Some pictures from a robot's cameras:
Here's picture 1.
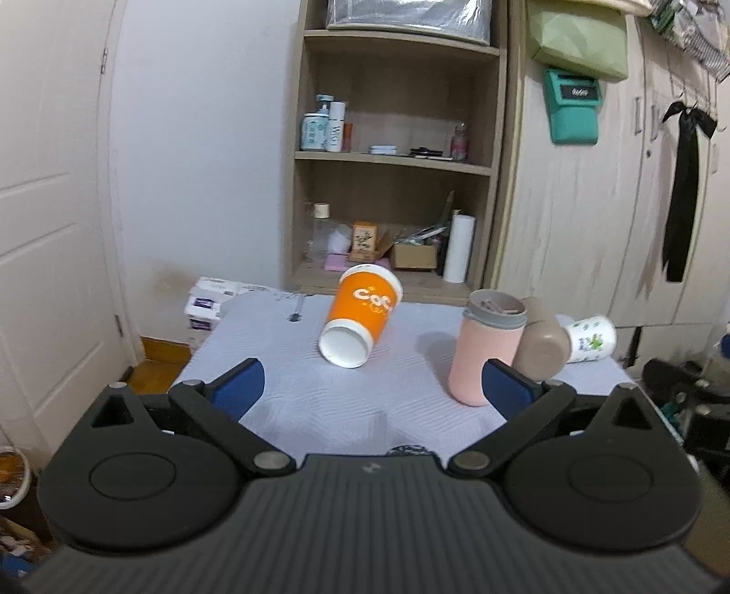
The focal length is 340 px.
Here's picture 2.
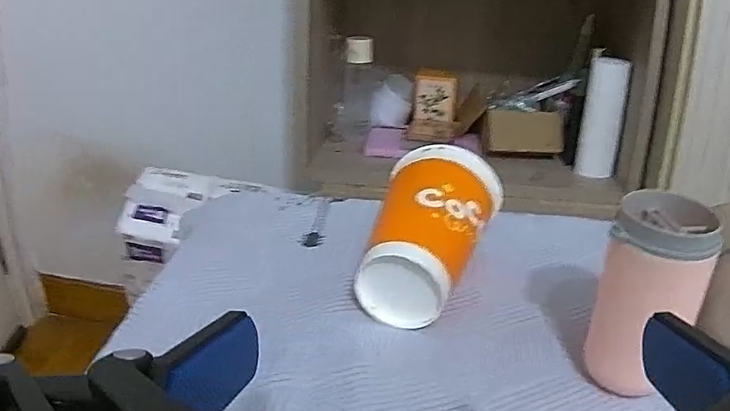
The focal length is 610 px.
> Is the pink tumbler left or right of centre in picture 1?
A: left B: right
B: right
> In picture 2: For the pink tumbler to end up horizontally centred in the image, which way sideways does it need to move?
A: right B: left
B: left
